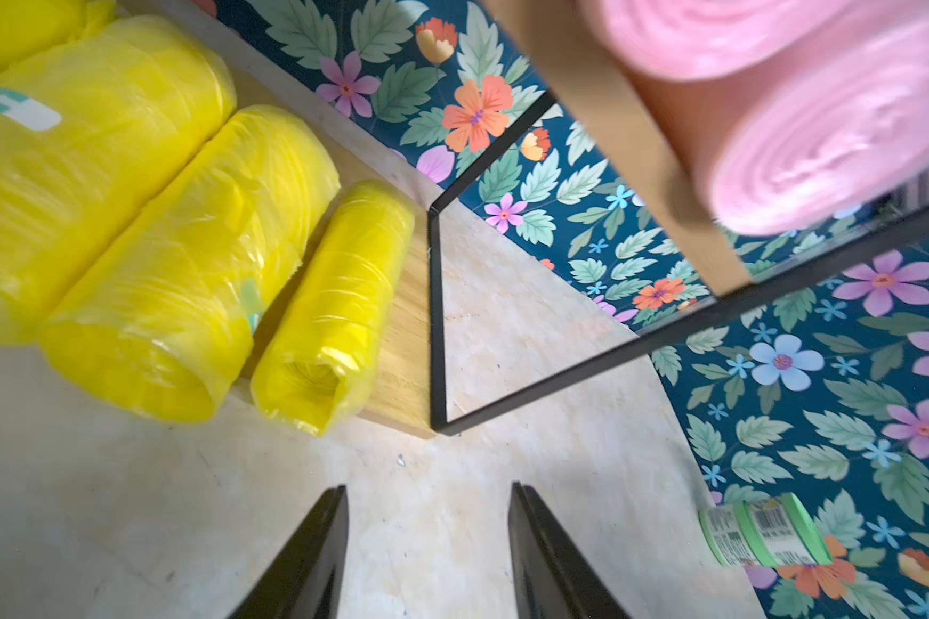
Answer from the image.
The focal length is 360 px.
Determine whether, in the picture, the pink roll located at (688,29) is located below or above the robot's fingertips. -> above
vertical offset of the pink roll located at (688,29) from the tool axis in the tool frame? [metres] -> up by 0.099 m
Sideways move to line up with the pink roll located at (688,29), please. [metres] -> right by 0.040 m
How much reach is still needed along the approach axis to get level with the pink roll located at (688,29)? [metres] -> approximately 0.007 m
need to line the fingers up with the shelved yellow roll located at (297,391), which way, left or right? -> left
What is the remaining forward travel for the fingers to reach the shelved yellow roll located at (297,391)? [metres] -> approximately 0.059 m
